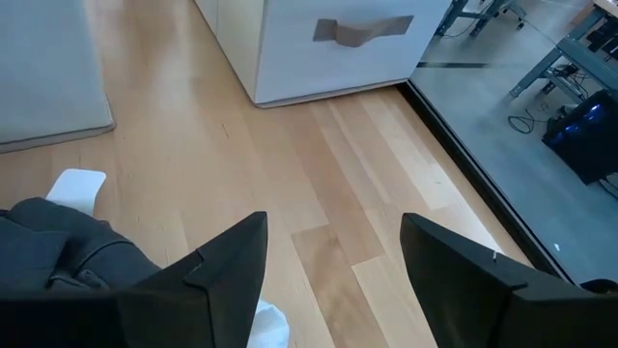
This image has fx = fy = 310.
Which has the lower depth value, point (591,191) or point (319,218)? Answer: point (319,218)
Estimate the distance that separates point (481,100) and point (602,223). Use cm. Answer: 125.0
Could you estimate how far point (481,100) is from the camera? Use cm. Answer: 270.0
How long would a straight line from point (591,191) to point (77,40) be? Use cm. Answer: 314.0
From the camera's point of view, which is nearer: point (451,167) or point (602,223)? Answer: point (451,167)
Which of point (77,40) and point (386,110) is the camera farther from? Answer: point (386,110)
